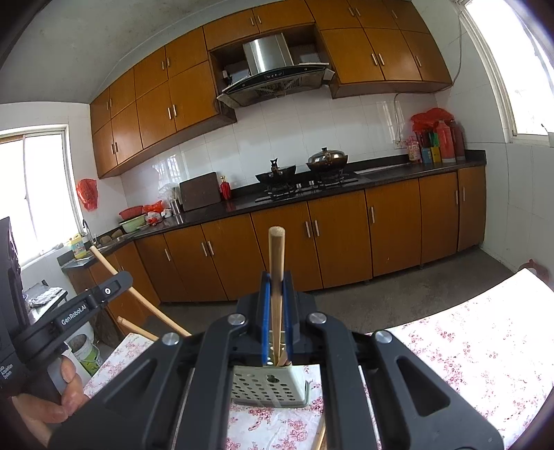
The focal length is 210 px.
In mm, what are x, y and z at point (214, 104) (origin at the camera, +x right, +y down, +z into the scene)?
(-467, -920, 1369)

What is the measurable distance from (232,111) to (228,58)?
0.540 meters

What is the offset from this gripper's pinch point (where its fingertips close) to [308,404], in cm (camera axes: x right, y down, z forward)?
(5.1, 24.9, 11.9)

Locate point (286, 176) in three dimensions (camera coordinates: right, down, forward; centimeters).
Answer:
(7.6, -35.1, 148.1)

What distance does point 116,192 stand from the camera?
198.8 centimetres

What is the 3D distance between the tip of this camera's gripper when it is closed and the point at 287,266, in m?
1.362

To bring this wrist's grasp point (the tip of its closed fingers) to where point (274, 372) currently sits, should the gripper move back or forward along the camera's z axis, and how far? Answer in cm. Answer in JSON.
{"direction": "forward", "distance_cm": 7.9}

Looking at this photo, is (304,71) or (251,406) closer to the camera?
(251,406)

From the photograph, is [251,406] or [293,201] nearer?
[251,406]

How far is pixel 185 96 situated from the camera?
1366mm

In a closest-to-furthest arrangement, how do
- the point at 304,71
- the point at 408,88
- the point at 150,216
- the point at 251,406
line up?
the point at 251,406 → the point at 304,71 → the point at 408,88 → the point at 150,216

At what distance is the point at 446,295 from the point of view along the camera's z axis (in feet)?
3.299

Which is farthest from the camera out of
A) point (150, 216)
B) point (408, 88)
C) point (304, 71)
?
point (150, 216)

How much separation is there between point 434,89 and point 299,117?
1.374 m

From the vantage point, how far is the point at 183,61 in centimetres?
126.6

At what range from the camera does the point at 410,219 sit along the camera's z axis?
4.099 ft

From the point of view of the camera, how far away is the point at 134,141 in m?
1.532

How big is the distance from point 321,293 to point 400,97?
190.2 centimetres

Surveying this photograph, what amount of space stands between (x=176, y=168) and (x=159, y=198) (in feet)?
1.320

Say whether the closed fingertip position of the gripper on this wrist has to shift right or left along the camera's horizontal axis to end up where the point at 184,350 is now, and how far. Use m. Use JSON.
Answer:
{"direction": "left", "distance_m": 0.035}

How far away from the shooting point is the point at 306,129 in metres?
1.693

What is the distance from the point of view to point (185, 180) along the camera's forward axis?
6.255 ft

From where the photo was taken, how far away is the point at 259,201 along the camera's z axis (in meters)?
1.466

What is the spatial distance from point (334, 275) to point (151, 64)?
7.971 feet

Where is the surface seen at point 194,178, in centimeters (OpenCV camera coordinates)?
(-77.7, -45.7, 189.6)

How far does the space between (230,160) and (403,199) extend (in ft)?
4.820
